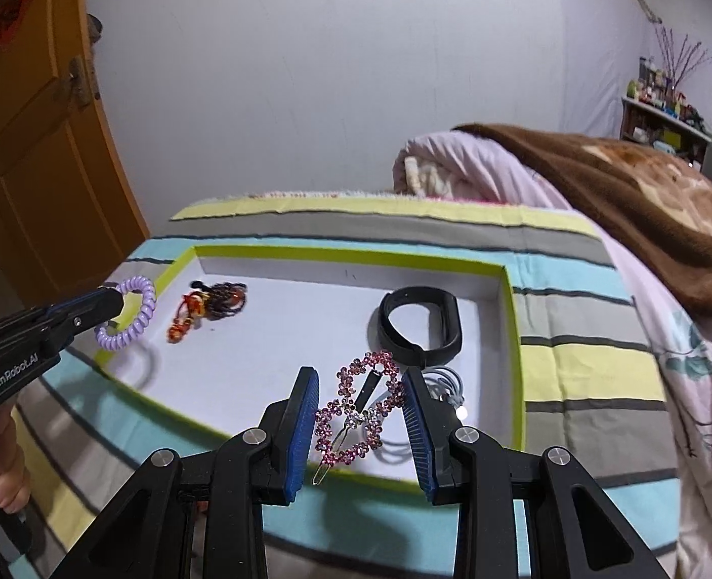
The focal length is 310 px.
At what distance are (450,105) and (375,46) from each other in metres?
0.419

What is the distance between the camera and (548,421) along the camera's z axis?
0.470ft

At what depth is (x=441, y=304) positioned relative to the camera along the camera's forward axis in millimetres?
212

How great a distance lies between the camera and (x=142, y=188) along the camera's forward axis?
1.075 metres

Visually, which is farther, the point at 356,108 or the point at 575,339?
the point at 356,108

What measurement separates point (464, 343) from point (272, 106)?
1174 mm

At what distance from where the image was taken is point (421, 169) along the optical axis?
23.48 inches

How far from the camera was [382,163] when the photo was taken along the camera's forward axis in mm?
1276

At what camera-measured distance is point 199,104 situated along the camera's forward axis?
36.68 inches

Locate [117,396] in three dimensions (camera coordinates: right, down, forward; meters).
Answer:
(-0.191, 0.083, 0.184)

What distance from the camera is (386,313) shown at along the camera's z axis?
0.675ft

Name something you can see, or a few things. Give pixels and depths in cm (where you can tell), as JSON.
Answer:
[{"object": "brown blanket", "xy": [638, 192]}, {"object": "pink heart-shaped rhinestone hair clip", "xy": [360, 410], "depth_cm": 11.5}, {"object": "red beaded bracelet", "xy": [210, 303]}, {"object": "orange door", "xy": [31, 126]}, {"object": "black band", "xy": [418, 326]}]

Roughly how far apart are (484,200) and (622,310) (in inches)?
13.34

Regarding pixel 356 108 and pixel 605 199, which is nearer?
pixel 605 199

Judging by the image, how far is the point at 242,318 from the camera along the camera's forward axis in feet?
0.771

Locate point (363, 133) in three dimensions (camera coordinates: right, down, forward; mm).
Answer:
(29, -641, 1169)

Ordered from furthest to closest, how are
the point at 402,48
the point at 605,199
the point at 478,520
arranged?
the point at 402,48 > the point at 605,199 > the point at 478,520

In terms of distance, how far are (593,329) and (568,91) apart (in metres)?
1.763
